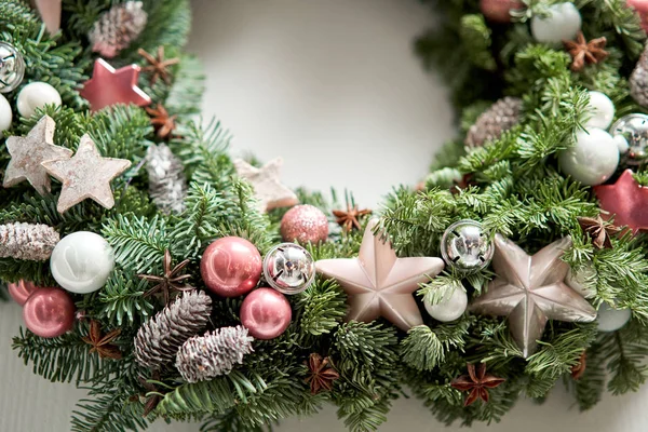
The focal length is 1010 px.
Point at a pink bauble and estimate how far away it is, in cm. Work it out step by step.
Position in the image: (231, 267)
Edges: (203, 279), (260, 254)
Size in pixels = sqrt((260 - 203)**2 + (279 - 254)**2) = 62 px
True size ~ 3.9 cm
Depth = focal length * true size / size in pixels = 1010 * 3.9 / 62 = 63.5 cm
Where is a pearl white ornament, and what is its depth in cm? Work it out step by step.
Position in the image: (82, 262)
Edges: (54, 278), (109, 246)
Size in pixels = sqrt((109 - 54)**2 + (278 - 246)**2) = 64 px
True size ~ 4.0 cm
Depth = focal length * true size / size in pixels = 1010 * 4.0 / 64 = 63.1 cm
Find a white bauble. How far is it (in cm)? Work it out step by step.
Position in the image: (591, 157)
Edges: (565, 173), (613, 140)
Size in pixels = sqrt((613 - 565)**2 + (173 - 140)**2) = 58 px
True size ~ 3.9 cm
Depth = focal length * true size / size in pixels = 1010 * 3.9 / 58 = 67.9 cm
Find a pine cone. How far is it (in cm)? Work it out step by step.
Position in the image: (172, 328)
Edges: (137, 362), (208, 296)
Size in pixels = sqrt((208 - 137)**2 + (362 - 296)**2) = 97 px
True size ~ 6.0 cm
Depth = focal length * true size / size in pixels = 1010 * 6.0 / 97 = 62.5 cm
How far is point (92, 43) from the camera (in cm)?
73.8
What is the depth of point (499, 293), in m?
0.67
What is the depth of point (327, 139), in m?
0.81
